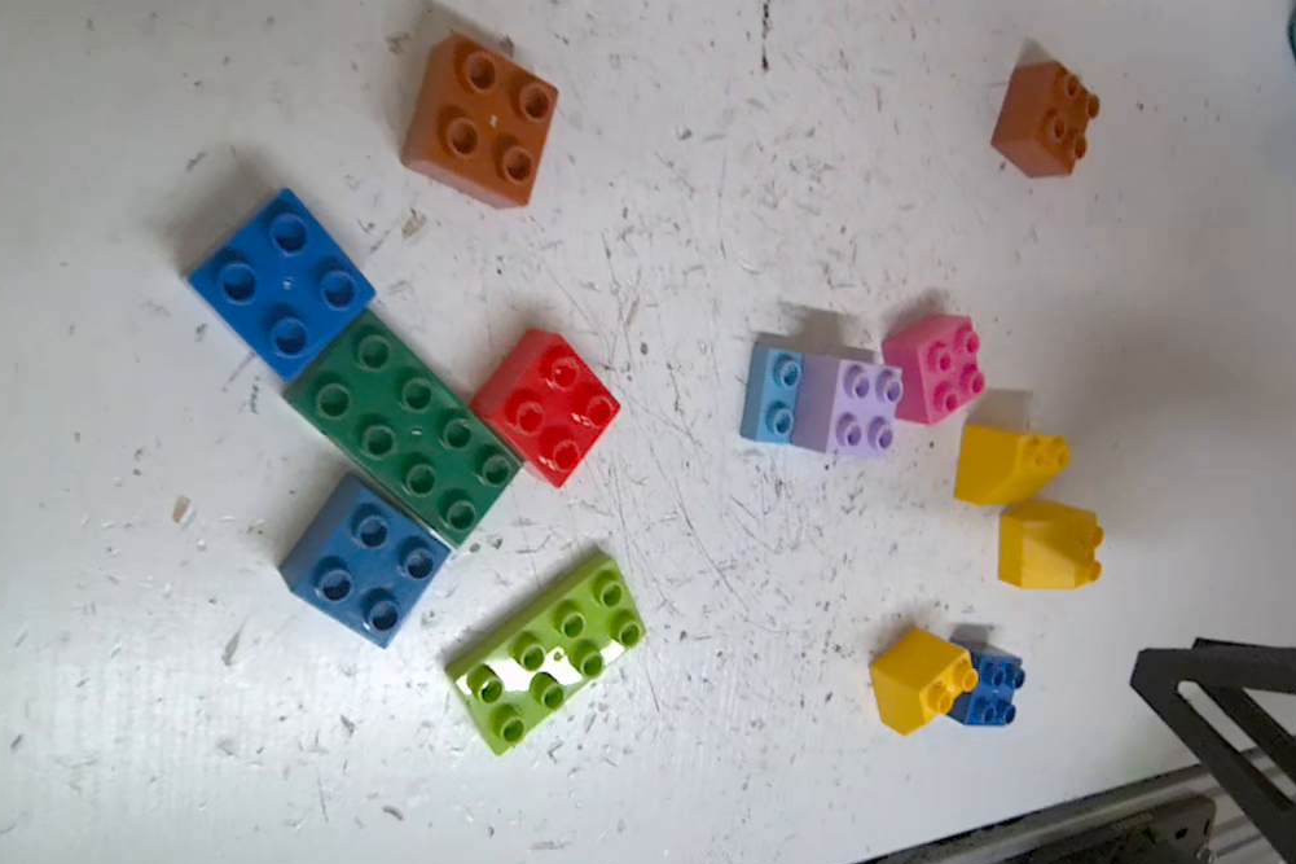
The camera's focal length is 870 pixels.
Question: Does the brown lego brick at pixel (487, 106) stretch wider than 3 inches? (Y/N)
Answer: N

Question: Give your best guess for how wide the lilac brick at pixel (849, 387) is. Report lengths in inches.
Answer: 1.4 inches

